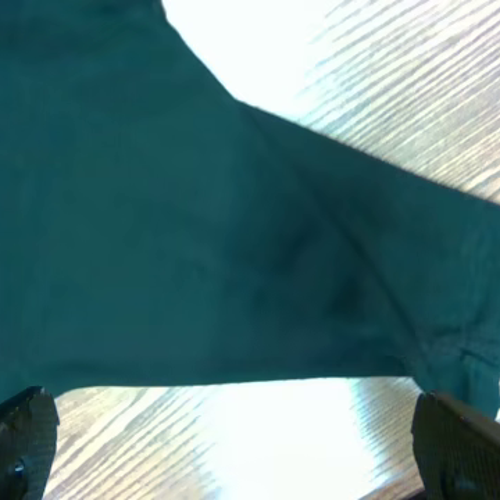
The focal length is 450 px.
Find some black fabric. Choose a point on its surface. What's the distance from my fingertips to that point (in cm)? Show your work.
Where the fingertips would meet: at (232, 413), depth ≈ 9.5 cm
Black fabric: at (93, 229), depth ≈ 35.0 cm
Forward = object depth - fingertip depth = 35.0 - 9.5 = 25.5 cm
Right of the fingertips ≈ -10.8 cm
Down from the fingertips ≈ -4.9 cm
Total distance = sqrt(forward^2 + right^2 + down^2) = sqrt(25.5^2 + (-10.8)^2 + (-4.9)^2) = 28.1 cm
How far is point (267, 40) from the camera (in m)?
0.32
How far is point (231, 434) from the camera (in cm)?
37.7
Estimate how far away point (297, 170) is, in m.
0.34
